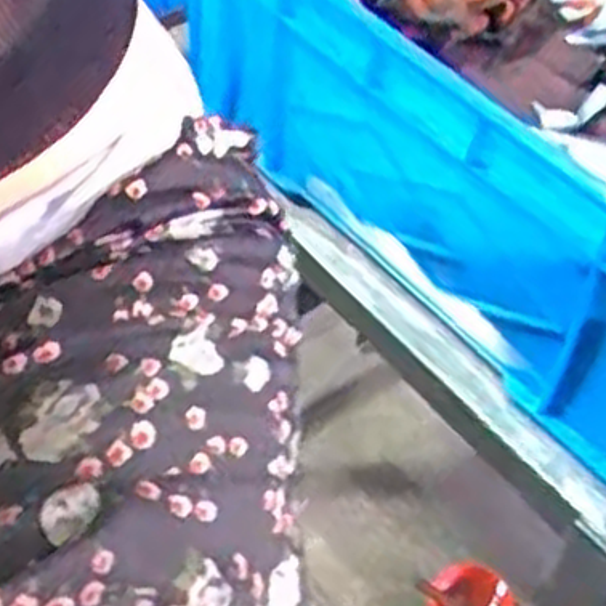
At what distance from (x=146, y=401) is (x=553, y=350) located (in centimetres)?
40.5

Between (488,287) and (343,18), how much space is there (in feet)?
0.544

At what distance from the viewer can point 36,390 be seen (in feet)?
0.726

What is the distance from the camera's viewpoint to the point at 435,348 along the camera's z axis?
26.05 inches

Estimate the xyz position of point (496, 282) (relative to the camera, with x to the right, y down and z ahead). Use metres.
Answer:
(0.104, -0.011, 0.602)

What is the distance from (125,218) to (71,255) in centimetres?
1.5

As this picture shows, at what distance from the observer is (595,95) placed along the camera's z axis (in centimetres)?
76.9

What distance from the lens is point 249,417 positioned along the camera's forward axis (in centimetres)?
23.4

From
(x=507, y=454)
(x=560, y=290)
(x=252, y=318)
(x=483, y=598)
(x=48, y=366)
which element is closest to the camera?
(x=48, y=366)

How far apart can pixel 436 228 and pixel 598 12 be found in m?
0.264

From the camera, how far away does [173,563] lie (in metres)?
0.196

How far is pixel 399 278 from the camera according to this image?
666mm

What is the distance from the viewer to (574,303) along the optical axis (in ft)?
1.848

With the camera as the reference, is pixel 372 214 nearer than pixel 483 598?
Yes

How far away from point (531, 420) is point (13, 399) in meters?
0.447

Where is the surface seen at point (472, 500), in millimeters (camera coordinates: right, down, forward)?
(188, 220, 1265)

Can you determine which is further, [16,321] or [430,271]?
[430,271]

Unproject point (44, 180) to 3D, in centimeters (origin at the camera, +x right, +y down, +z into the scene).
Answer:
(-5.9, -2.8, 24.9)

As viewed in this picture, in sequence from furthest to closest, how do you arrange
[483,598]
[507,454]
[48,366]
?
[483,598] > [507,454] > [48,366]

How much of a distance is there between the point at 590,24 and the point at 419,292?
0.886ft

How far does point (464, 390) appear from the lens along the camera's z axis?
2.110ft

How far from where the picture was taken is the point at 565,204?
0.521 m

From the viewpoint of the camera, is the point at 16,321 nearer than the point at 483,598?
Yes
